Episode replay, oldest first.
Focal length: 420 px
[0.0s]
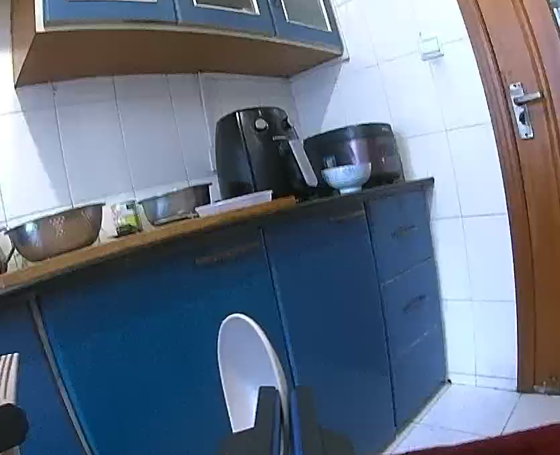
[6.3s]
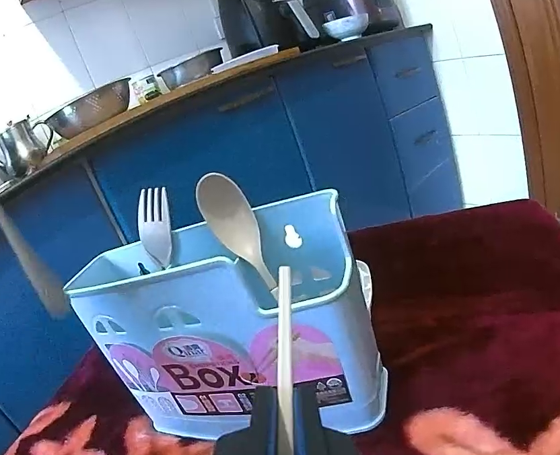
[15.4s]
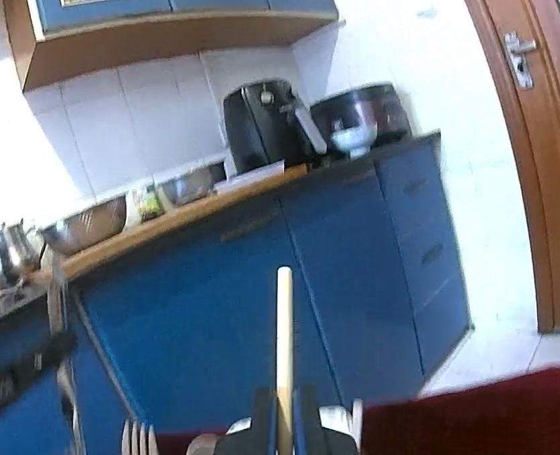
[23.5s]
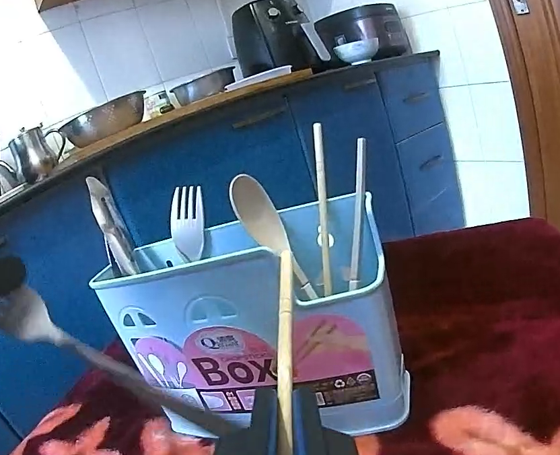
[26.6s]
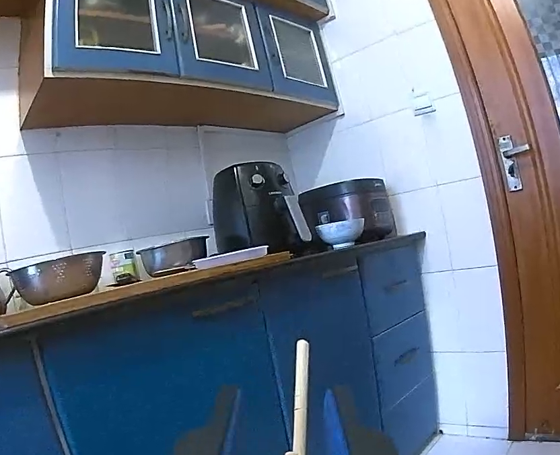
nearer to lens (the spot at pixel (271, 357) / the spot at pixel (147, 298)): The spot at pixel (147, 298)
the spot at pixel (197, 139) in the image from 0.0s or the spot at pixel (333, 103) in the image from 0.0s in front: The spot at pixel (197, 139) in the image from 0.0s
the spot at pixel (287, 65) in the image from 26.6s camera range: 1.42 meters
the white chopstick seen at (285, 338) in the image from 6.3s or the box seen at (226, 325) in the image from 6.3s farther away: The box
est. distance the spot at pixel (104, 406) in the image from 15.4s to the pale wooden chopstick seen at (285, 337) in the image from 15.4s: 0.62 meters
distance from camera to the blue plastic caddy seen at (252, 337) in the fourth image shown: 0.23 meters
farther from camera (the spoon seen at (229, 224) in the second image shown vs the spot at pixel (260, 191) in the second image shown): The spot at pixel (260, 191) in the second image shown
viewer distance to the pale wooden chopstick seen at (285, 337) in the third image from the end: 0.13 meters
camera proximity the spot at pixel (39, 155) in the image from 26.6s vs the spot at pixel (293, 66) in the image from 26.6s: The spot at pixel (39, 155) in the image from 26.6s
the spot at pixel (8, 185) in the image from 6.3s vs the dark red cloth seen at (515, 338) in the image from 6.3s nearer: The dark red cloth seen at (515, 338) in the image from 6.3s
